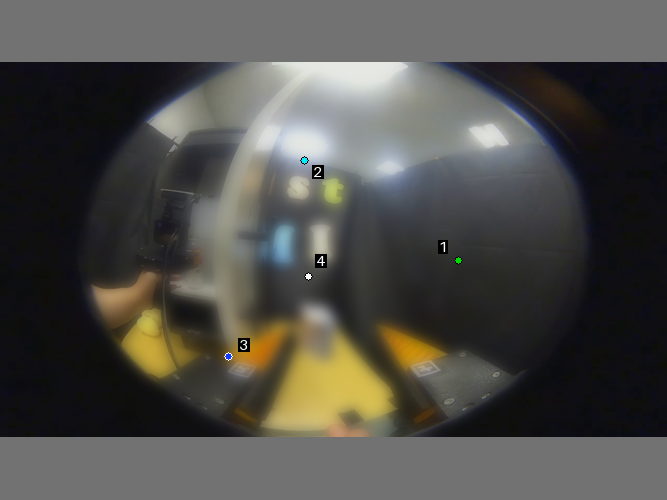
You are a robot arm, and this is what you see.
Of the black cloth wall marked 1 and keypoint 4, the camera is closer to the black cloth wall marked 1.
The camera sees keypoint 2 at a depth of 129.3 centimetres.
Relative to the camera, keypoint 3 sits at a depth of 7.3 centimetres.
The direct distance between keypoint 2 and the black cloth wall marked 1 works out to 148.1 centimetres.
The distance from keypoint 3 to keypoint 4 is 103.4 centimetres.
